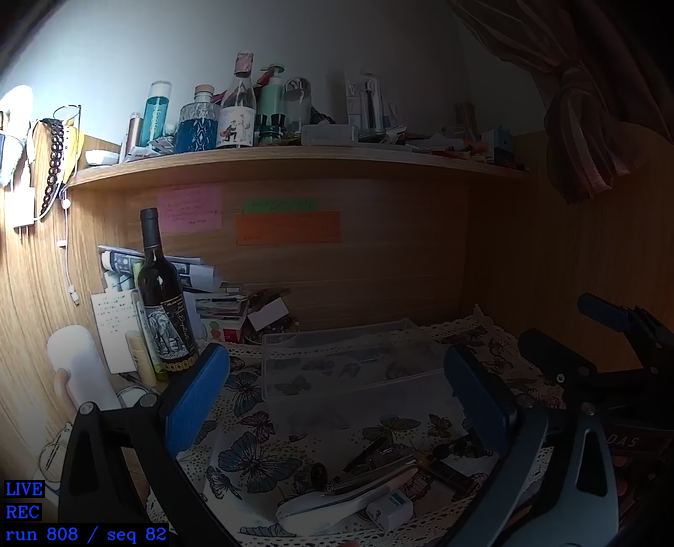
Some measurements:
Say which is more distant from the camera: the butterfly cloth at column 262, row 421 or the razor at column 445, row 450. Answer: The butterfly cloth
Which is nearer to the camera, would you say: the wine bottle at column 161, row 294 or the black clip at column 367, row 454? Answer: The black clip
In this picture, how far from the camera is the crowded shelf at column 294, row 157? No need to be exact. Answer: About 0.27 m
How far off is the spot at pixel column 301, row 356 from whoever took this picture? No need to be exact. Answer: About 0.46 m
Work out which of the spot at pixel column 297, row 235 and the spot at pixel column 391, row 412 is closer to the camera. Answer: The spot at pixel column 391, row 412
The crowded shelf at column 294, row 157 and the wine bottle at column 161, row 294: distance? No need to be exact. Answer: About 0.25 m
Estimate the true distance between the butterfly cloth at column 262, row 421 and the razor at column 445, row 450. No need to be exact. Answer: About 0.24 m
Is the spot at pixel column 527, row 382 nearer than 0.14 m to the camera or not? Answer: No
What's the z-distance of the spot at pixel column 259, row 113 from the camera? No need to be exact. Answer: About 0.37 m
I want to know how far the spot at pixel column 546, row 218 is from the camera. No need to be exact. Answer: About 0.33 m
